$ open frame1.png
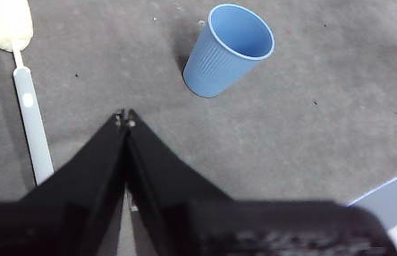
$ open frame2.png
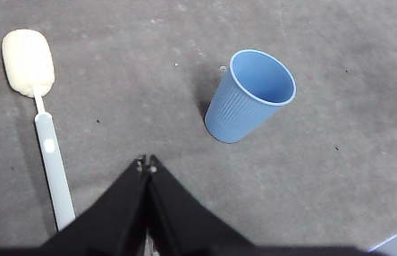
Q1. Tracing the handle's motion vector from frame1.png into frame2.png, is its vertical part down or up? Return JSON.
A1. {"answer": "down"}

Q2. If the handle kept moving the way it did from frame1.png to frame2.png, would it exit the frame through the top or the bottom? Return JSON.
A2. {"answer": "the bottom"}

